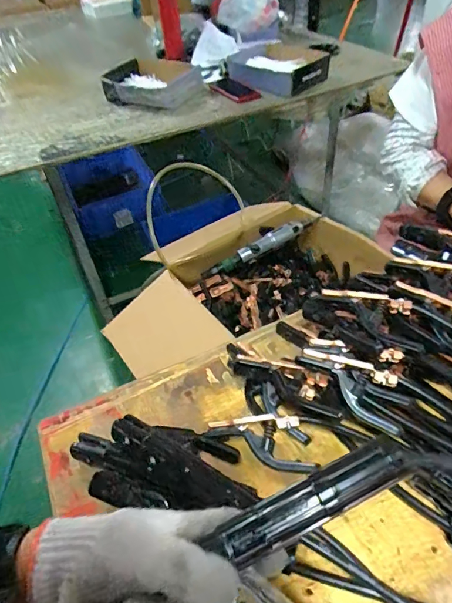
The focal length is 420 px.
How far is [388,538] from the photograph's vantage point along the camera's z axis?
0.37 metres

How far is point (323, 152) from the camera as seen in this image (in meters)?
1.85

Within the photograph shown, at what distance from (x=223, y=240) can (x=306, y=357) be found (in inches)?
19.41

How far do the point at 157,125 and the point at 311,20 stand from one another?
5.183 feet

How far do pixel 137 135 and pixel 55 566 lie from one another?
1.02 metres

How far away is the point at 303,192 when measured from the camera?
2021mm

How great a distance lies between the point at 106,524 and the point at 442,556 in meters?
0.29

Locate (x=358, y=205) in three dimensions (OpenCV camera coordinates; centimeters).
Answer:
(59.3, -42.9, 185.9)

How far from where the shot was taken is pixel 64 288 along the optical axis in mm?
2150

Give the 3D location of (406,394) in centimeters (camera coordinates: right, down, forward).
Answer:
(18.0, 9.3, 41.5)

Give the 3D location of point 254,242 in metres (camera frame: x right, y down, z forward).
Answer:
(0.061, -0.125, 0.890)

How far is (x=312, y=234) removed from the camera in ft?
3.06

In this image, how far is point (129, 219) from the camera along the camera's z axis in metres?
2.44

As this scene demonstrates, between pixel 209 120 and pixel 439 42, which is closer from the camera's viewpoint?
pixel 439 42

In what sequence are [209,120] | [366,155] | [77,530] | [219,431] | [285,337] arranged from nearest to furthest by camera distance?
[77,530]
[219,431]
[285,337]
[209,120]
[366,155]

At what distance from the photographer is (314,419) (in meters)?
0.43

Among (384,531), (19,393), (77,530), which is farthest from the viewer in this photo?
(19,393)

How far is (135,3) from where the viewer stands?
6.484 feet

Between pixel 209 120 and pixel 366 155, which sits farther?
pixel 366 155

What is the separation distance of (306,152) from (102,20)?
1251mm

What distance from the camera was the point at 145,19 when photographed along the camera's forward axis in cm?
190.8

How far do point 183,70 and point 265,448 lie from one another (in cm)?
111.6
